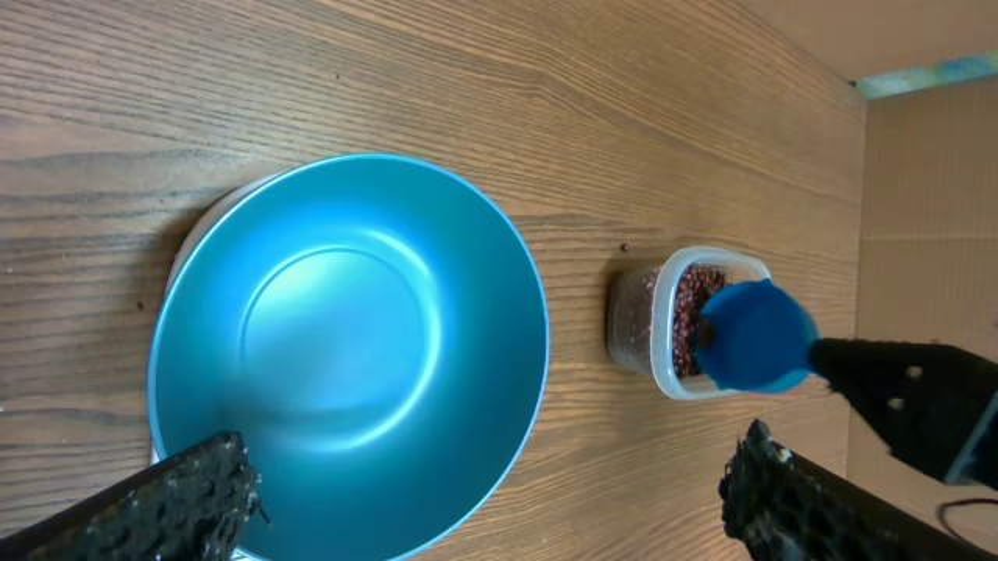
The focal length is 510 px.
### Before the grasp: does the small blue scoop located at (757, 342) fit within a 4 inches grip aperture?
yes

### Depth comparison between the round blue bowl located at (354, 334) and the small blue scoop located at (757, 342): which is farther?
small blue scoop

